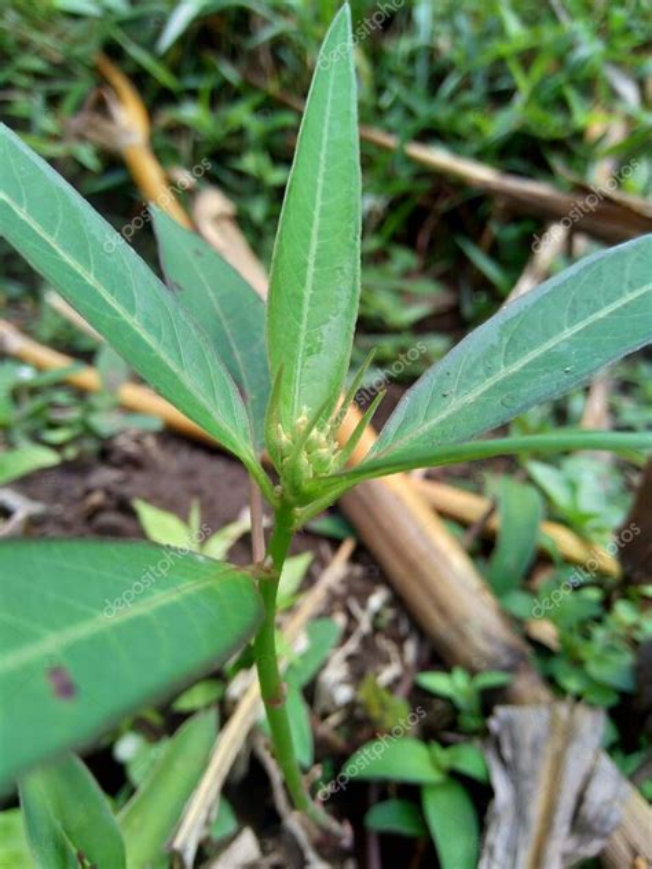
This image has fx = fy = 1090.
> How much distance separates the camera from the green stem near (275, 678) in centimetres?
19 centimetres.
> I want to know how far the surface at (50, 690) is from the green leaf near (220, 310). Give it in centimetres.
10 centimetres.
> Which is nearer to us in this shot, the green leaf near (220, 310) or the surface at (21, 714)?
The surface at (21, 714).
